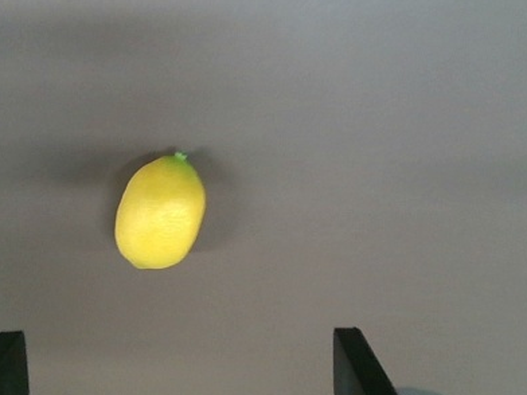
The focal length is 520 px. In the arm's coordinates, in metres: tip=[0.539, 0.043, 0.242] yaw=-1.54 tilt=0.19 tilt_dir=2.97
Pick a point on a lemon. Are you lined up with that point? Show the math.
Lemon: pixel (163, 204)
Where the gripper would land: (210, 129)
Error right in the picture ≈ -0.031 m
Error up in the picture ≈ -0.040 m
Picture right, in the arm's axes = (cos(yaw), sin(yaw)) = (cos(-1.54), sin(-1.54)) = (0.031, -1.000)
Picture up, in the arm's axes = (-sin(yaw), cos(yaw)) = (1.000, 0.031)
Move = error right × picture right + error up × picture up = -0.031 × (0.031, -1.000) + (-0.040) × (1.000, 0.031) = (-0.041, 0.030) m
Target = tip + move = (0.539, 0.043) + (-0.041, 0.030) = (0.498, 0.073) m
Distance to move = √((-0.041)² + 0.030²) = 0.051 m
Lined up (within 0.02 m)? 0.051 ≥ 0.02, so no
